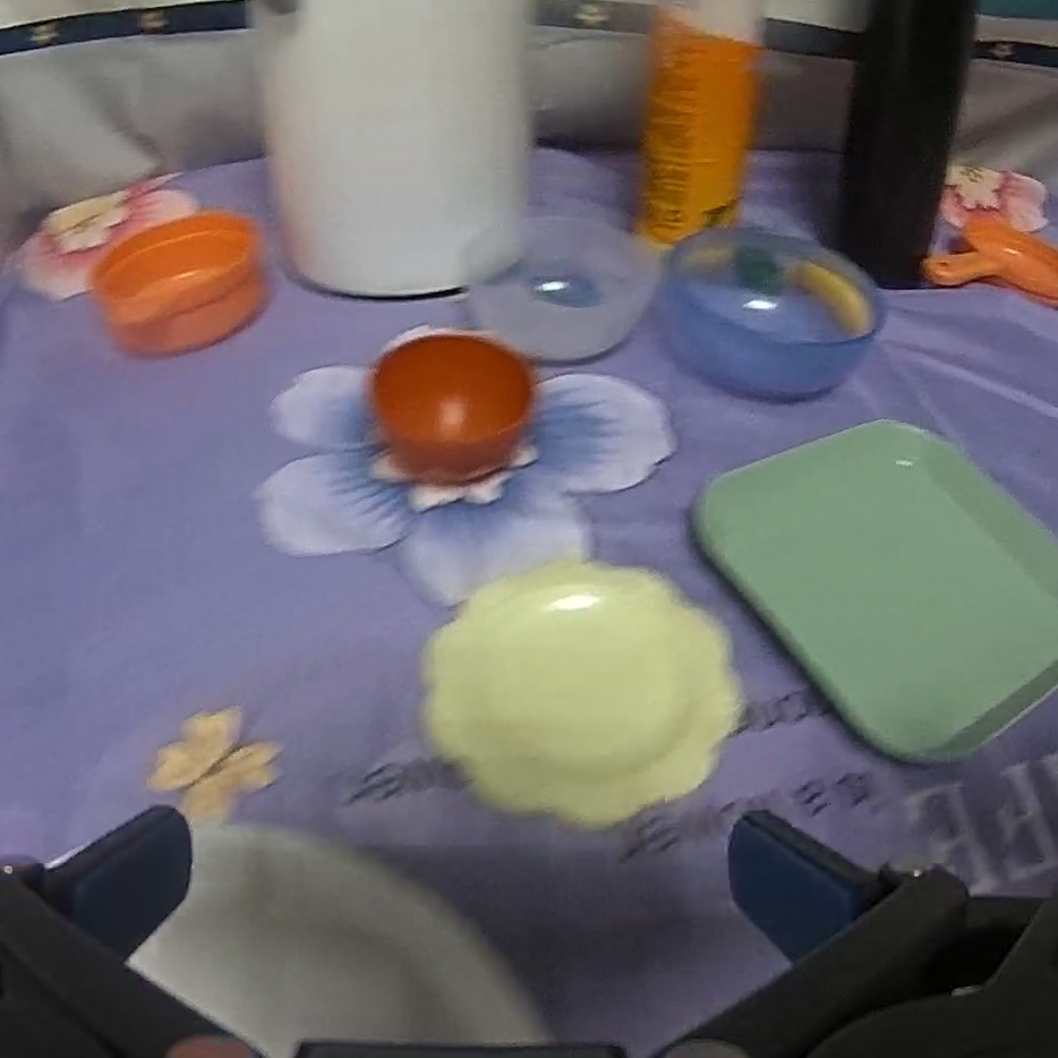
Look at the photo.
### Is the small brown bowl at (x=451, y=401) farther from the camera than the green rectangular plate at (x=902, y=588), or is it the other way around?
small brown bowl

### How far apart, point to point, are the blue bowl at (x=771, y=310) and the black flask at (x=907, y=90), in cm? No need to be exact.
16

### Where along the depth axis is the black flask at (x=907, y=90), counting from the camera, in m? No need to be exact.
0.34

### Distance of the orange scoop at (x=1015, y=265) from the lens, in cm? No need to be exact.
44

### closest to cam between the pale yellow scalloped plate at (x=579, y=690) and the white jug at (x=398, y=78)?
pale yellow scalloped plate

